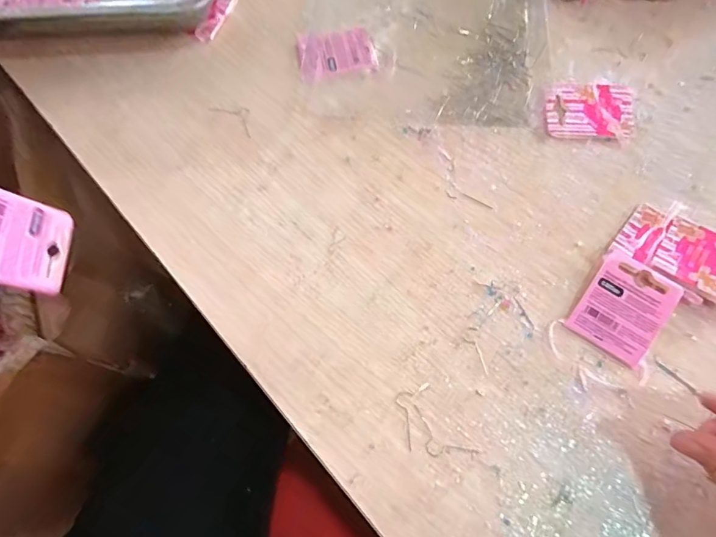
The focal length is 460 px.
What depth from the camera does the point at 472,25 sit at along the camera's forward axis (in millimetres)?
366

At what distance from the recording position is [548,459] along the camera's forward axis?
0.823ft

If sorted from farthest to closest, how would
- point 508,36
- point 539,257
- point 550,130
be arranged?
point 508,36, point 550,130, point 539,257

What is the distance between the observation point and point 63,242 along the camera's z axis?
25.6cm

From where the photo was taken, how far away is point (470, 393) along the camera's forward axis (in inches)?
10.43

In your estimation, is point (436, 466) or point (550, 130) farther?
point (550, 130)

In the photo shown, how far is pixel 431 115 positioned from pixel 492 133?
0.05 m

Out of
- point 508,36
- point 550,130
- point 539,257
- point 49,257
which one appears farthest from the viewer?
point 508,36

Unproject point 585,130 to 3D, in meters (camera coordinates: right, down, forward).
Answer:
(0.160, -0.097, 0.324)

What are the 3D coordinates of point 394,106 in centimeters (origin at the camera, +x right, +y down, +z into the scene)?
(2.7, -12.1, 34.2)

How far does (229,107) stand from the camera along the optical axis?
34.7 cm

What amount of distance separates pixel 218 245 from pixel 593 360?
24.6cm

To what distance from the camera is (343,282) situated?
29.4 cm

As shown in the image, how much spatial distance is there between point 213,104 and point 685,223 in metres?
0.34

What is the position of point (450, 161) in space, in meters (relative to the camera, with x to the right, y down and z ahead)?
(0.065, -0.076, 0.323)

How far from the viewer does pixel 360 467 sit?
25.3cm

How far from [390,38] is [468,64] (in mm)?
68

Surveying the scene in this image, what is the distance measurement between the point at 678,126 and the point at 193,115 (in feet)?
1.14

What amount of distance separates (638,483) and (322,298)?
0.663ft

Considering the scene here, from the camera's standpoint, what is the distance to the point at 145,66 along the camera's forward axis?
0.37 meters

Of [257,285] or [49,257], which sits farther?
[257,285]

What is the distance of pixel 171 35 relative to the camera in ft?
1.24
